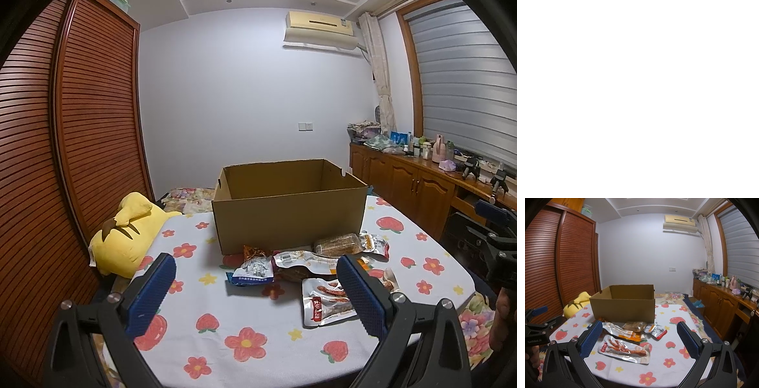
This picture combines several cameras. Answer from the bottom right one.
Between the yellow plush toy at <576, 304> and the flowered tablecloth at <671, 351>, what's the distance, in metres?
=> 0.815
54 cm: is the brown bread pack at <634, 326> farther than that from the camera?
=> Nope
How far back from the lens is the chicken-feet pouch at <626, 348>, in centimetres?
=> 24.1
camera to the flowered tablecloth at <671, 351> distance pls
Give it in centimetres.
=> 23.2
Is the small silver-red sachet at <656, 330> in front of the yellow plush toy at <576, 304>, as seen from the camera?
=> Yep
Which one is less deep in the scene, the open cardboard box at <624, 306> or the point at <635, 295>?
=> open cardboard box at <624, 306>
